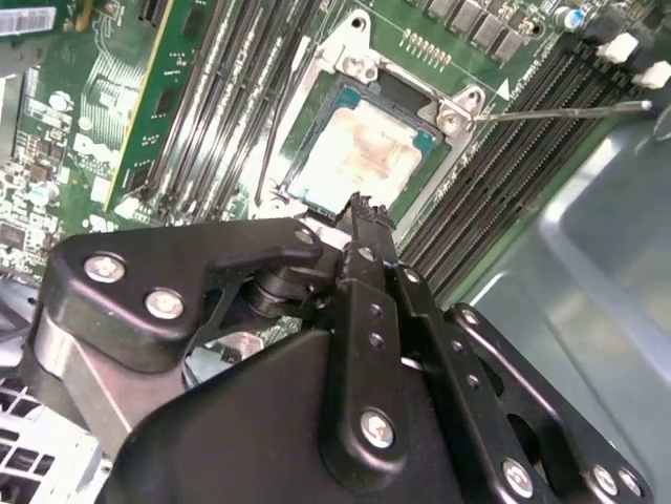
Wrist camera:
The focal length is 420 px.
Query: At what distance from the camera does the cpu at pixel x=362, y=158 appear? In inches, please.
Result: 6.9 in
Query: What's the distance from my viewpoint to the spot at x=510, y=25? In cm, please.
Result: 15.8 cm
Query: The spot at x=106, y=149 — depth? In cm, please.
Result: 18.0 cm
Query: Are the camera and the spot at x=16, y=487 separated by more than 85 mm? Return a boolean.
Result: true
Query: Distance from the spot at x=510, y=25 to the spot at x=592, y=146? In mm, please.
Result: 68 mm
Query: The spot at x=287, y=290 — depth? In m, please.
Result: 0.108 m
